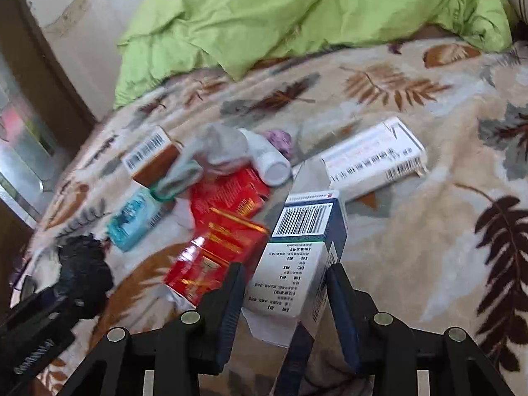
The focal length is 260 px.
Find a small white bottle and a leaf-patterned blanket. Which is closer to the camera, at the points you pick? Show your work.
Small white bottle: at (273, 169), depth ≈ 22.7 cm
Leaf-patterned blanket: at (472, 253), depth ≈ 13.7 cm
Comparison: 13.7 < 22.7
Closer: leaf-patterned blanket
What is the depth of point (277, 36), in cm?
43.4
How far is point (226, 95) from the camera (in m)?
0.41
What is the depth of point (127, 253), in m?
0.24
